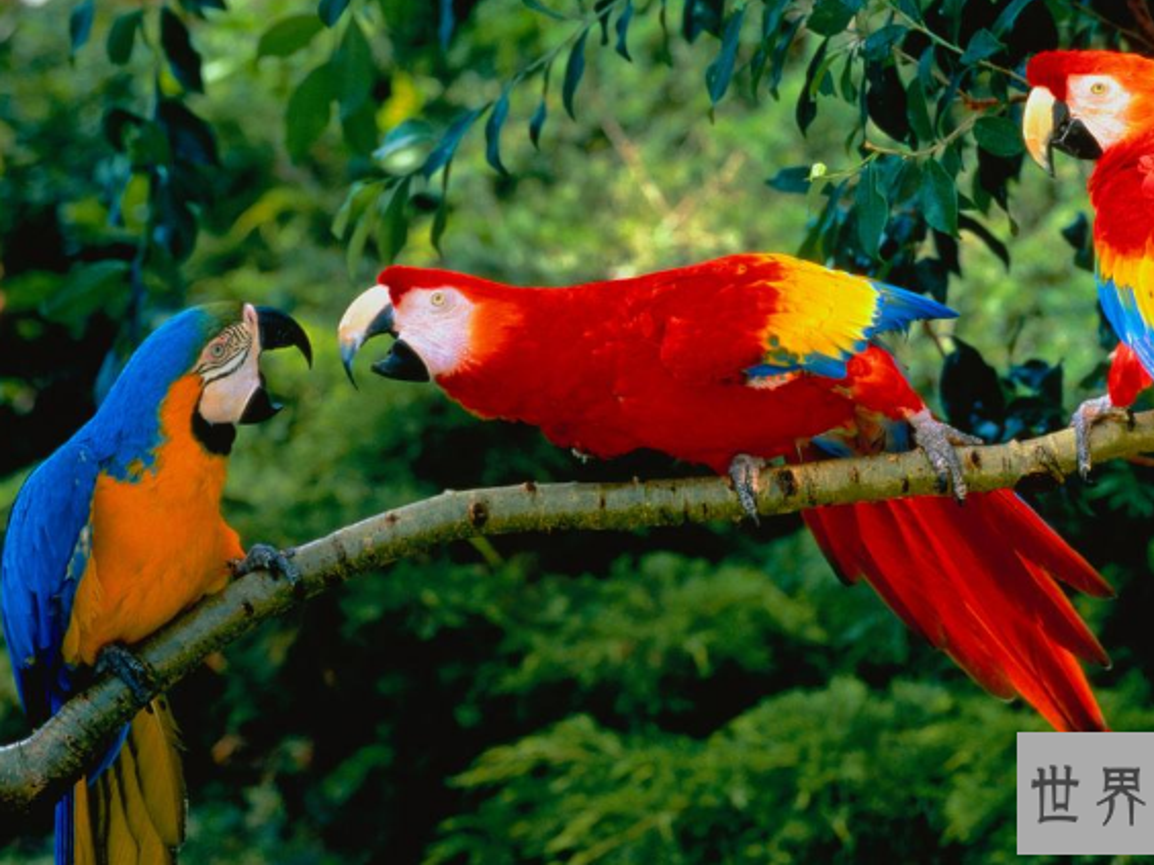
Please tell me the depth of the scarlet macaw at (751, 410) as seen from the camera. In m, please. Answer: 1.70
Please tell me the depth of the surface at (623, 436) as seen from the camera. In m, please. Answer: 1.72
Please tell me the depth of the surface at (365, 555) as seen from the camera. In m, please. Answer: 1.62
